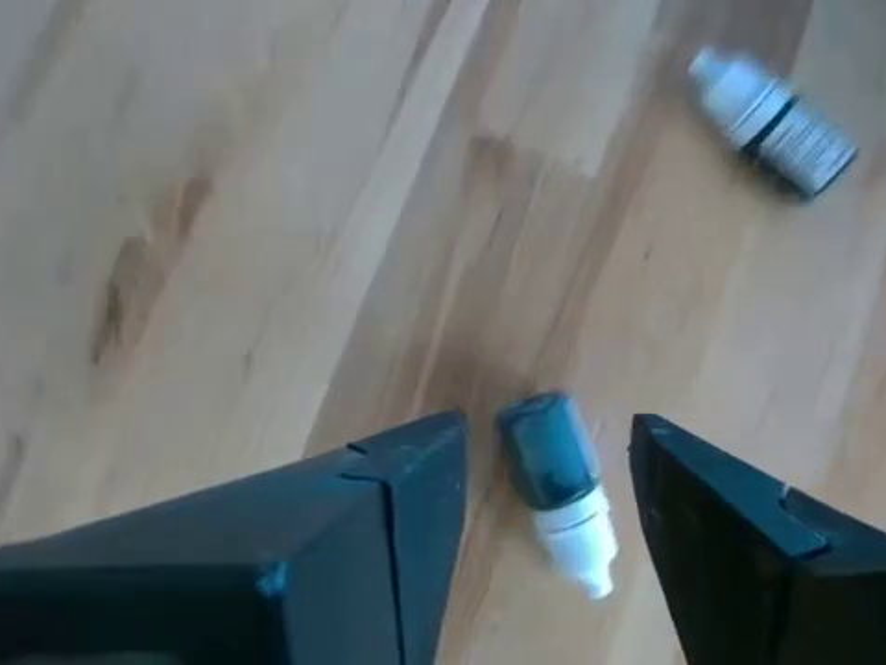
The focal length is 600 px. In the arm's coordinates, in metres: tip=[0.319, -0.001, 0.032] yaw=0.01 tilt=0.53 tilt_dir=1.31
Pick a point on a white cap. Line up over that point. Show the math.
White cap: pixel (580, 538)
Spot straight below the gripper: (526, 433)
Error right in the picture ≈ 0.013 m
Error up in the picture ≈ -0.024 m
Picture right, in the arm's axes = (cos(yaw), sin(yaw)) = (cos(0.01), sin(0.01)) = (1.000, 0.010)
Picture up, in the arm's axes = (-sin(yaw), cos(yaw)) = (-0.010, 1.000)
Move = error right × picture right + error up × picture up = 0.013 × (1.000, 0.010) + (-0.024) × (-0.010, 1.000) = (0.013, -0.024) m
Goal = tip + move = (0.319, -0.001) + (0.013, -0.024) = (0.332, -0.025) m
Length of the move = √(0.013² + (-0.024)²) = 0.027 m
Already lined up (within 0.02 m)? 0.027 ≥ 0.02, so no
